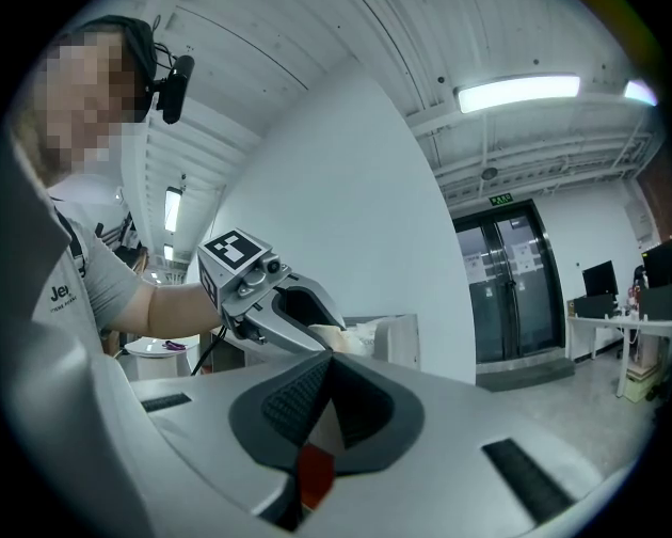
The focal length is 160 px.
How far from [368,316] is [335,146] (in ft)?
1.616

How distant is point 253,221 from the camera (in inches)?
27.72

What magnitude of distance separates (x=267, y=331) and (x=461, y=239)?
10.008 ft

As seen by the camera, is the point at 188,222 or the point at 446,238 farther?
the point at 188,222

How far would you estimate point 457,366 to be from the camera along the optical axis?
0.177 meters

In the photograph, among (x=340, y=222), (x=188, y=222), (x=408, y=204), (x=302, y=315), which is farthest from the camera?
(x=188, y=222)

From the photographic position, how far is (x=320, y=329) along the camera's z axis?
16.4 cm

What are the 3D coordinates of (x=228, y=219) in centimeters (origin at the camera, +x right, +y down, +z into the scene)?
(-82.5, -37.9, 107.5)

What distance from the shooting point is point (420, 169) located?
258 mm

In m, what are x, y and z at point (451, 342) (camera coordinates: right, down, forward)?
(0.165, 0.105, 0.191)

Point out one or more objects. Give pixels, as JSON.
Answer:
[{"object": "pack", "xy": [360, 337]}]

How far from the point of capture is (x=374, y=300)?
0.908 ft

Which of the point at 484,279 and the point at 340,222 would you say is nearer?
the point at 340,222

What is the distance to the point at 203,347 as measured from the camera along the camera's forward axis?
0.589 m

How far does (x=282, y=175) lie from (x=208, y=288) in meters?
0.628

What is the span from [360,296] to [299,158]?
22.97 inches

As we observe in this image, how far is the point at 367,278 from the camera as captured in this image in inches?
11.57

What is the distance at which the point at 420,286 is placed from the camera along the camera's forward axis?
233 mm
